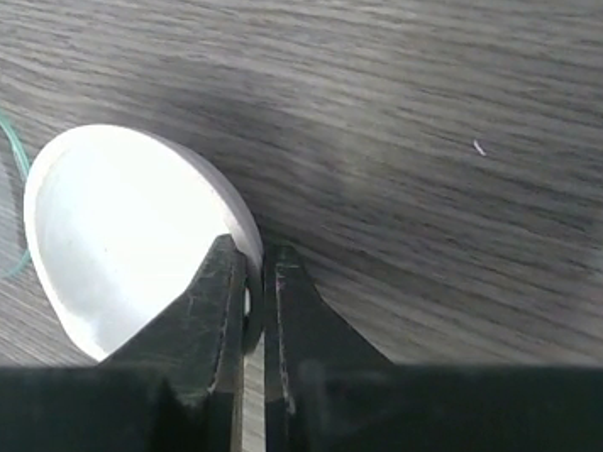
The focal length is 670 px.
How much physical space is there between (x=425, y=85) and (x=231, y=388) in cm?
7.5

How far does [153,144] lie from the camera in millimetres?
141

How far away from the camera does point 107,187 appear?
154 millimetres

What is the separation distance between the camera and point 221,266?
0.126 metres

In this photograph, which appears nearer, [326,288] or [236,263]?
[236,263]

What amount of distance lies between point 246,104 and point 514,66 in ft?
0.190

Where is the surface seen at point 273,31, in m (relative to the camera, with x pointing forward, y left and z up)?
(0.137, 0.006, 0.041)

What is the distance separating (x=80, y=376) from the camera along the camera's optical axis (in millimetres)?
35

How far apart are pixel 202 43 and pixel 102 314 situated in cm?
7.0

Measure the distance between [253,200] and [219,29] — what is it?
3.9 centimetres

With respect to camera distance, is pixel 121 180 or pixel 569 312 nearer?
pixel 569 312

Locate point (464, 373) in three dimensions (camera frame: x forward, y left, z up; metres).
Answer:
(0.036, -0.009, -0.008)

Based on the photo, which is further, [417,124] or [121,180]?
[121,180]

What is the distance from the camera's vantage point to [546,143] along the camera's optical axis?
116 mm

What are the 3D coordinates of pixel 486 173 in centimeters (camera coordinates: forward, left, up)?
(12.3, -3.4, 1.0)

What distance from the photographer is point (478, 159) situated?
12.3 centimetres

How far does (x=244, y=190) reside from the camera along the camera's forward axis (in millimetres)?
153

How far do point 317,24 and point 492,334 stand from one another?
70 mm

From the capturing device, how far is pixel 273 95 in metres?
0.141

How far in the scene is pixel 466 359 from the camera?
136mm

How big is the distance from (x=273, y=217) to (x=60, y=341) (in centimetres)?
9.8
